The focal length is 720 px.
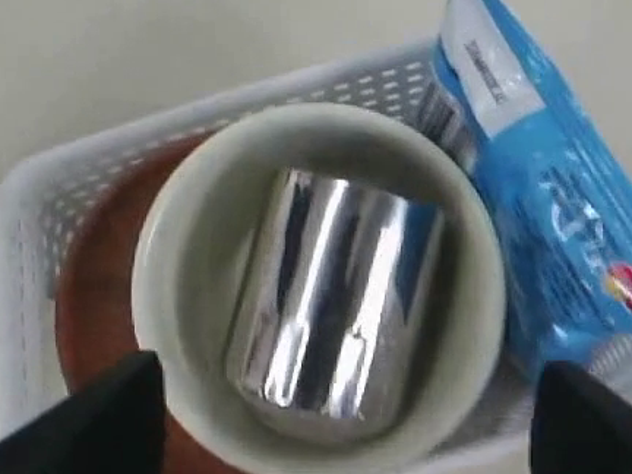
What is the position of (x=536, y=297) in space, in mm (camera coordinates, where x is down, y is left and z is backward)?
(19, -67, -220)

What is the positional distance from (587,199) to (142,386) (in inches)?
5.69

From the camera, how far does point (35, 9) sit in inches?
17.38

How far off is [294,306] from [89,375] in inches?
3.75

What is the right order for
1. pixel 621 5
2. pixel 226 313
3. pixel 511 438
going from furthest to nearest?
1. pixel 621 5
2. pixel 226 313
3. pixel 511 438

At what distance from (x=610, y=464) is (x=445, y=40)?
0.17m

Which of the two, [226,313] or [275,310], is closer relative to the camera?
[275,310]

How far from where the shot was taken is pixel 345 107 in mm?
246

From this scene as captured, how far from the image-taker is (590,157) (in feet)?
0.68

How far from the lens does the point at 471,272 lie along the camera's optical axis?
0.819 feet

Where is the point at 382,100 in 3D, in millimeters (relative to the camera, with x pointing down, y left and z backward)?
(-55, -27, -289)

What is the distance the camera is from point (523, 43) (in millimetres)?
219

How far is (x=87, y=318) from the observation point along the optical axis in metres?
0.28

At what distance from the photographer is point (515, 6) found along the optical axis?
37.8cm

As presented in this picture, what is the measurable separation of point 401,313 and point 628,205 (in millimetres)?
78

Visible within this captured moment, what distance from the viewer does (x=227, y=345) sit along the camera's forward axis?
25.7 cm

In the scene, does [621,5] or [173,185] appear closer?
[173,185]

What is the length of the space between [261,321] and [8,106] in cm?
25.7

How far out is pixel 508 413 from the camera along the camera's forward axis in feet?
0.97

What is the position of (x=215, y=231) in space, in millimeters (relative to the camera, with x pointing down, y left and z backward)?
(-2, 37, -268)

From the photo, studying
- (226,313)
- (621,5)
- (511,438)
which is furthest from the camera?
(621,5)

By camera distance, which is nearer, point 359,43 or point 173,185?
point 173,185

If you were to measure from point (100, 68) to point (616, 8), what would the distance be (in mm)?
280
